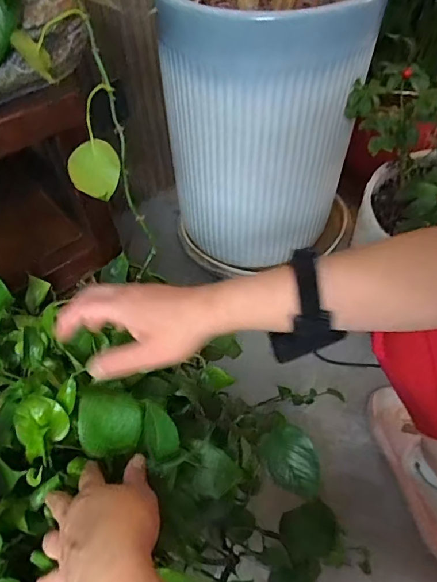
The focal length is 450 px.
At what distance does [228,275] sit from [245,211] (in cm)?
15.4

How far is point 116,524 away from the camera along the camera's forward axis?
31.2cm

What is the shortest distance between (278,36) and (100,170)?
288 millimetres

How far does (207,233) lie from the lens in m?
0.909

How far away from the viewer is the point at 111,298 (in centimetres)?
39.4

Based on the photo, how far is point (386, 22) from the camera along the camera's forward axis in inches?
31.38

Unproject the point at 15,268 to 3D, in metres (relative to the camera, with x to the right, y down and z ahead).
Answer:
(-0.365, -0.042, 0.787)

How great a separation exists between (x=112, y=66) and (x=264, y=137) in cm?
47.8

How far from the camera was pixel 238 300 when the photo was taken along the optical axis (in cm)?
37.5

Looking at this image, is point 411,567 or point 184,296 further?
point 411,567

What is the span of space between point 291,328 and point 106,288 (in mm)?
170

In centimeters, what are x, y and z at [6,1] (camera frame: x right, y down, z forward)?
(-20.8, -28.4, 42.3)

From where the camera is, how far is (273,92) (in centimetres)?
63.7

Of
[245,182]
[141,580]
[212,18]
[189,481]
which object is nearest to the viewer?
[141,580]

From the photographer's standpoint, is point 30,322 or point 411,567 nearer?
point 30,322

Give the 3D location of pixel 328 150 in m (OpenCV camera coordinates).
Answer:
(0.187, -0.242, 0.767)

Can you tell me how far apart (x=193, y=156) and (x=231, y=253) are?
21.5cm

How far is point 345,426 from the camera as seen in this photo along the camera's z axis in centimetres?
80.8

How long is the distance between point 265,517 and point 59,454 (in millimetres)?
318

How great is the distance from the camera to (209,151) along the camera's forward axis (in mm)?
758

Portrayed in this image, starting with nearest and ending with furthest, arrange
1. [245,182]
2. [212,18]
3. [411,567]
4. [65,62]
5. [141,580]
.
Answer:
[141,580] → [65,62] → [212,18] → [411,567] → [245,182]

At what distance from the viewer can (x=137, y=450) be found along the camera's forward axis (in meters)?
0.410
